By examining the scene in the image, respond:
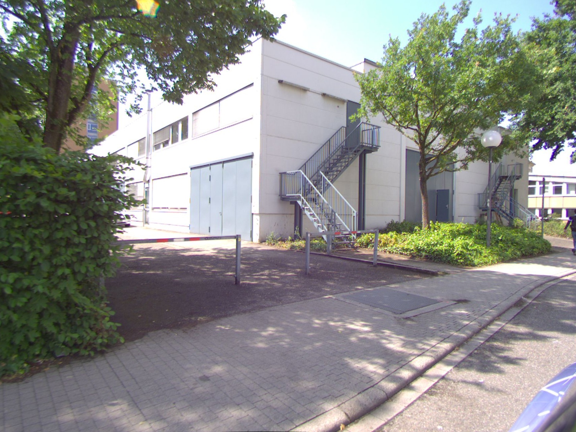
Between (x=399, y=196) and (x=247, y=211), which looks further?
(x=399, y=196)

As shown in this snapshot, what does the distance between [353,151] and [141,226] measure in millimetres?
15944

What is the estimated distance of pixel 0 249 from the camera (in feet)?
9.78

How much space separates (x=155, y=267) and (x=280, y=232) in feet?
24.2

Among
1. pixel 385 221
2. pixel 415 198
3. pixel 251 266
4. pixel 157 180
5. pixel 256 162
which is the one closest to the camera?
pixel 251 266

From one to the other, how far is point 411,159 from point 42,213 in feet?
66.2

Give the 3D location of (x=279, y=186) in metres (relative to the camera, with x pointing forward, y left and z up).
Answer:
(14.44, 0.36, 1.16)

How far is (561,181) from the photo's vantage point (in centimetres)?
4754

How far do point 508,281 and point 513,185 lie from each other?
2224cm

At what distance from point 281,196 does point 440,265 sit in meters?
6.49

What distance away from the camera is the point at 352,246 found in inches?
497

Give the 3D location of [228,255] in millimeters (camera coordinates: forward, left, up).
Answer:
(10151, 1700, -1079)

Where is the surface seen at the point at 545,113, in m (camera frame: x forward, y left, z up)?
(22.06, -15.19, 5.82)

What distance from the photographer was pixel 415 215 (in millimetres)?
21273

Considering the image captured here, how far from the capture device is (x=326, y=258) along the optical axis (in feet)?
34.2

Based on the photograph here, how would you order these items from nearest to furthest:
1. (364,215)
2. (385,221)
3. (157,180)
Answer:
(364,215), (385,221), (157,180)

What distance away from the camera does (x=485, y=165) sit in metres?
26.9

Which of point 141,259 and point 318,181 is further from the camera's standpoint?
point 318,181

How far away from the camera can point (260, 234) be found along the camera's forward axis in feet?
45.8

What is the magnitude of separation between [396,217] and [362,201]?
4165 mm

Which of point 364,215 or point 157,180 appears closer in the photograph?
point 364,215

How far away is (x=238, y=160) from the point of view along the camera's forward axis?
48.9 feet

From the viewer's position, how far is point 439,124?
11240 mm
